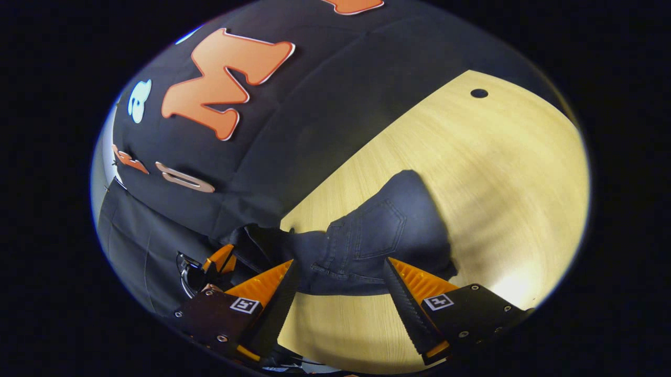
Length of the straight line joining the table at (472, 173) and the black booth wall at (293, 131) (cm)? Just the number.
42.3
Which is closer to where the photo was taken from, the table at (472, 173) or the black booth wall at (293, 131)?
table
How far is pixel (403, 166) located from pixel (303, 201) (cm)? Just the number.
43.8
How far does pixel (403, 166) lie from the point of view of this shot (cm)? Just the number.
37.1
